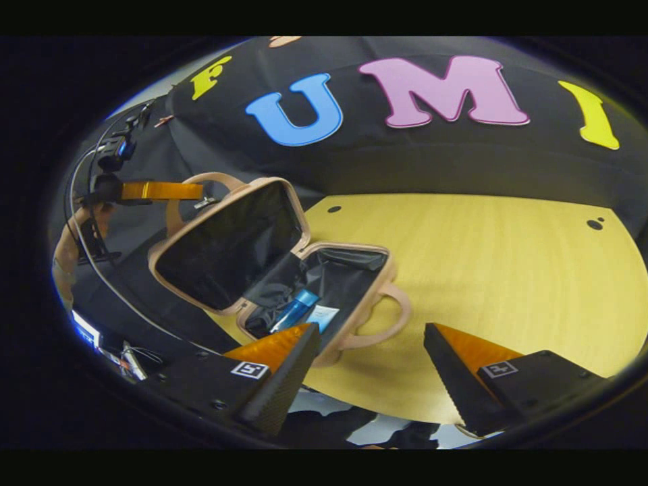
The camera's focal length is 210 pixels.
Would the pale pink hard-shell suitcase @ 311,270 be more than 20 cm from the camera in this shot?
yes

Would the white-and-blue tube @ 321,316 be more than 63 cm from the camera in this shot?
no

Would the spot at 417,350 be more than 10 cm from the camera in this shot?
yes

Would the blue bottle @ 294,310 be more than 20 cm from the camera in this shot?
yes

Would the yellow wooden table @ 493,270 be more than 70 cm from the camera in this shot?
no

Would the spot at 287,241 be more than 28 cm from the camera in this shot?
yes

